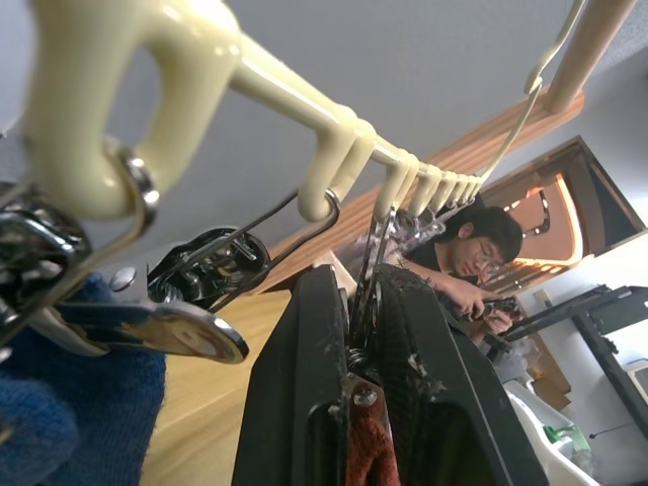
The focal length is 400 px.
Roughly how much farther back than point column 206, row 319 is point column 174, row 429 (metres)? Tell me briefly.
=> Around 0.224 metres deeper.
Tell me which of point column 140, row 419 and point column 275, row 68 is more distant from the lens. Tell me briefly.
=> Point column 140, row 419 is further away.
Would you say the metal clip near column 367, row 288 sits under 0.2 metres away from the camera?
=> yes
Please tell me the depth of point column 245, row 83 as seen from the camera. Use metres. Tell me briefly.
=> Point column 245, row 83 sits about 0.068 metres away.
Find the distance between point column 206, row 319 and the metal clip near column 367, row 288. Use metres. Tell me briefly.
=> They're about 0.036 metres apart.
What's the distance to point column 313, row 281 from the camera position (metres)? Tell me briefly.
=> Point column 313, row 281 sits about 0.084 metres away.
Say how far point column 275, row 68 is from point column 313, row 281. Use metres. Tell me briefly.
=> roughly 0.042 metres
